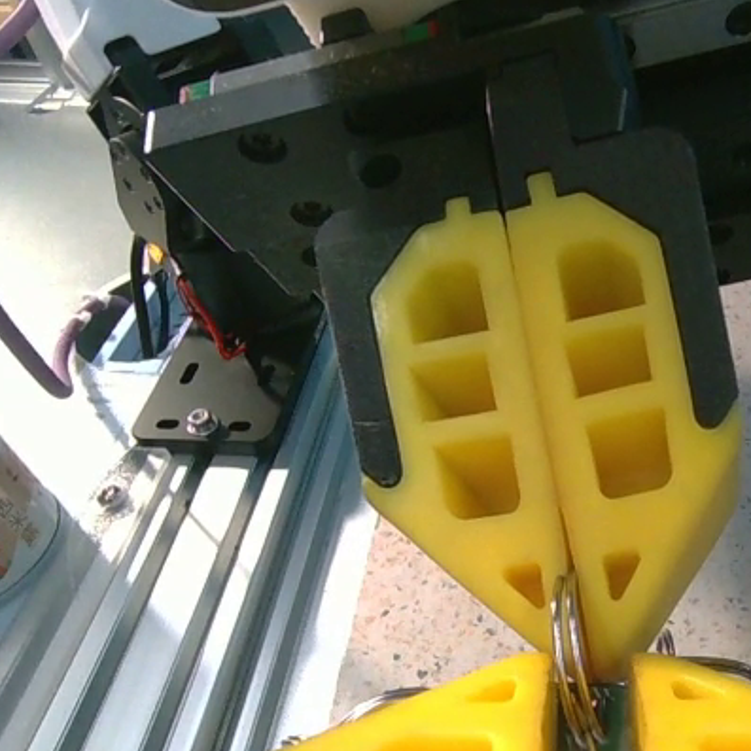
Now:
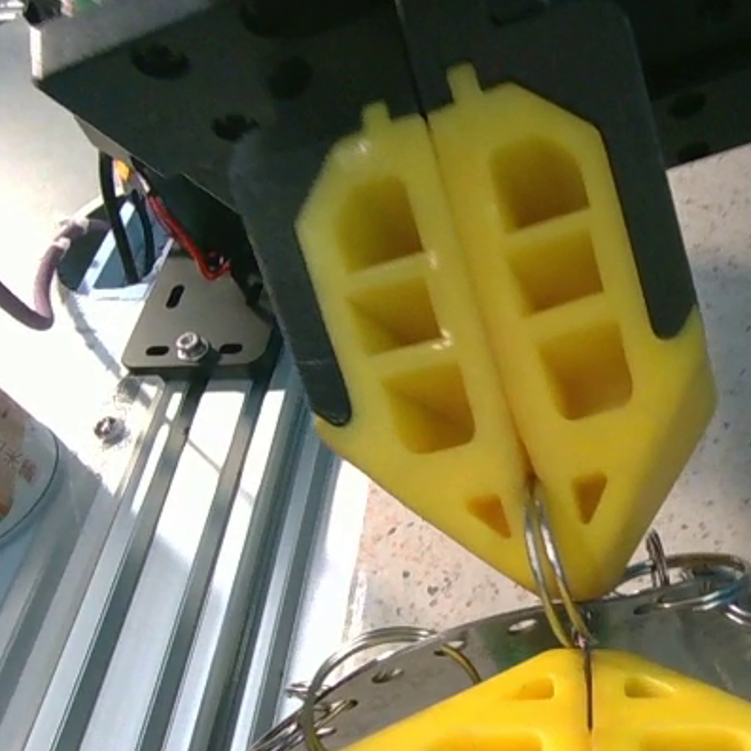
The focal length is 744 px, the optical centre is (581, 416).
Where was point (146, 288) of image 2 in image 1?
[161, 363]
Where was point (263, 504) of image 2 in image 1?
[259, 578]
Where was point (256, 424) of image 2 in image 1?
[257, 501]
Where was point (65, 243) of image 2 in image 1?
[86, 316]
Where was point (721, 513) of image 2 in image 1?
[706, 611]
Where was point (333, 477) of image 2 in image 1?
[329, 557]
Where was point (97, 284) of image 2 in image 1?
[112, 357]
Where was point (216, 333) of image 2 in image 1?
[227, 411]
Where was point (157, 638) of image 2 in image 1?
[141, 710]
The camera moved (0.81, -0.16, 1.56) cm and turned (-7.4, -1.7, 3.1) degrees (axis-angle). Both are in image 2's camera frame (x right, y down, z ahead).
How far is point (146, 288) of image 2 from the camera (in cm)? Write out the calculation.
In image 1: (161, 363)
Lens distortion: small
Corrected for the turn = (161, 363) rotated by (7.4, 1.7, -3.1) degrees = (179, 289)
Shift in x = 179 − 146 = 33 px
Pixels from centre = 179 − 581 = -402 px
Depth = (focal length × move right − pixels from centre × move ahead) / shift = (744 × 0.81 − (-402) × 1.56) / 33 = (602.64 − (-627.12)) / 33 = 1229.76 / 33 = 37.3 cm
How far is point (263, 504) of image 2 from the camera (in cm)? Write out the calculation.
In image 1: (259, 578)
Lens distortion: small
Corrected for the turn = (259, 578) rotated by (7.4, 1.7, -3.1) degrees = (298, 494)
Shift in x = 298 − 263 = 35 px
Pixels from centre = 298 − 581 = -283 px
Depth = (focal length × move right − pixels from centre × move ahead) / shift = (744 × 0.81 − (-283) × 1.56) / 35 = (602.64 − (-441.48)) / 35 = 1044.12 / 35 = 29.8 cm
